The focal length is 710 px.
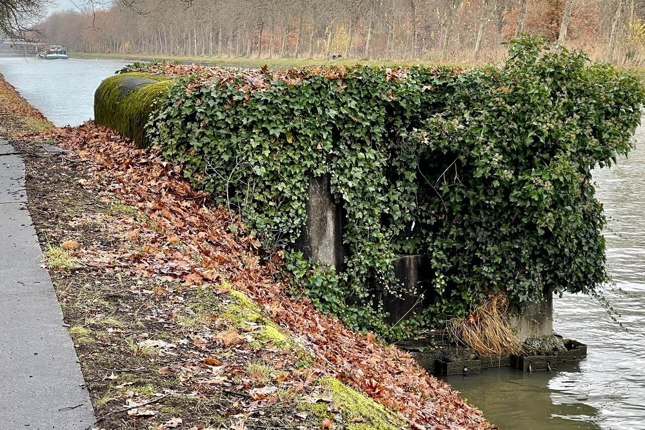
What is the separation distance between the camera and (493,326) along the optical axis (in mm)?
11688

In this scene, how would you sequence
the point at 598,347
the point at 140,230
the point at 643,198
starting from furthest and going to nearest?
the point at 643,198
the point at 598,347
the point at 140,230

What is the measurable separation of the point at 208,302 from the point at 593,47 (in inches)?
1660

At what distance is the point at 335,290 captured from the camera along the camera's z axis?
427 inches

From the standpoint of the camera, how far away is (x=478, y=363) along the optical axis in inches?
448

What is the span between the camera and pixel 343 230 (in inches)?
436

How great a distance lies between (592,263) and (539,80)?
10.3 ft

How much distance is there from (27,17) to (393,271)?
33.4m

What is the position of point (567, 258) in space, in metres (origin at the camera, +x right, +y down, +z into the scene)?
(3.94, 0.69, 11.34)

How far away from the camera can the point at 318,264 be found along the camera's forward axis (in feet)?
35.1

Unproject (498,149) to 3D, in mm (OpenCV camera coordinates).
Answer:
(2686, -1002, 10750)

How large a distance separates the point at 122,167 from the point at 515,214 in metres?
6.06

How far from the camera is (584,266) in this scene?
1147cm

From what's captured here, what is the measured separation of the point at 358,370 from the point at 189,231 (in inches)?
114

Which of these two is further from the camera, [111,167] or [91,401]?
[111,167]

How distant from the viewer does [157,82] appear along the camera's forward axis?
11812 mm

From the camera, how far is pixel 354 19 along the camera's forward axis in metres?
64.5

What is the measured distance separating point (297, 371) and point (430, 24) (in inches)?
2812

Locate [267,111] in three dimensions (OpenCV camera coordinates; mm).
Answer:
(-774, -1466, 10031)

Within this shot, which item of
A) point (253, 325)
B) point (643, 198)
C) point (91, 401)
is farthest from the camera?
point (643, 198)

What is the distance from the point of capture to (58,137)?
1363 cm

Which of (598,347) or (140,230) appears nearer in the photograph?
(140,230)

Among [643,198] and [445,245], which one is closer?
[445,245]
